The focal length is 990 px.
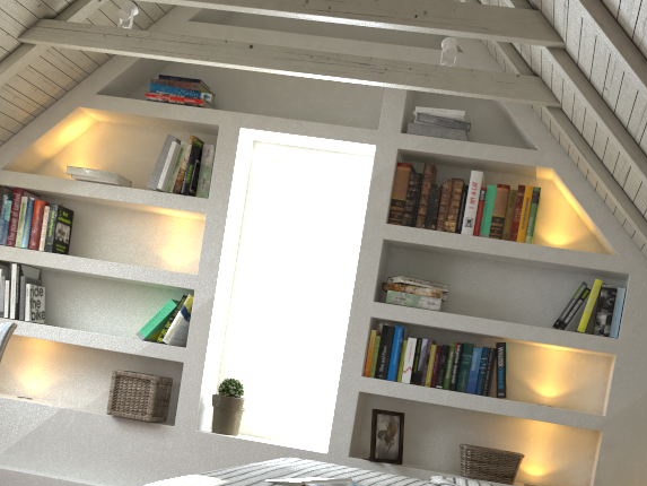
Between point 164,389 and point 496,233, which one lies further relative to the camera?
point 164,389

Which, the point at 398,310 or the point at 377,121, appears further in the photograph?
the point at 377,121

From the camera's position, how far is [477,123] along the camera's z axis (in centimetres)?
449

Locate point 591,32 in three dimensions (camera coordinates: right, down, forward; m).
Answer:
(0.72, -0.56, 2.79)

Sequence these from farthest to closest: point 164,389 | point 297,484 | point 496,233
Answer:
point 164,389 > point 496,233 > point 297,484

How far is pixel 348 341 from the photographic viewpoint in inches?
167

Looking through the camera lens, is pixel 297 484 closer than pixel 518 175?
Yes

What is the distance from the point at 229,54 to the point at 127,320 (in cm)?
139

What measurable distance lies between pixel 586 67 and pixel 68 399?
9.38 feet

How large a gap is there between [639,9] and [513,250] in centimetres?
191

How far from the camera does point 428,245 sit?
4.26 metres

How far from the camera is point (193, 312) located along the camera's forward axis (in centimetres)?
442

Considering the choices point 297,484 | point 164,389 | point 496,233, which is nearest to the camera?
point 297,484

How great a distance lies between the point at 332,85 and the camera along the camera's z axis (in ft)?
15.3

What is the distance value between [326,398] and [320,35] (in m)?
1.62

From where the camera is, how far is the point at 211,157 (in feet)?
14.9

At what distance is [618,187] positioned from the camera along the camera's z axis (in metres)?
3.64

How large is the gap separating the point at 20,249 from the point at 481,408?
218cm

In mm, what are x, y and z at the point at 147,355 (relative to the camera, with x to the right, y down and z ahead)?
(-777, 495, 4436)

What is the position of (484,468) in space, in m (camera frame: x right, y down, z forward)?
(0.67, 0.93, 4.03)

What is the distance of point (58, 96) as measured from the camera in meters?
4.68

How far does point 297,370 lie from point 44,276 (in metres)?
1.26

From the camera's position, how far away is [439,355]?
4.20 metres
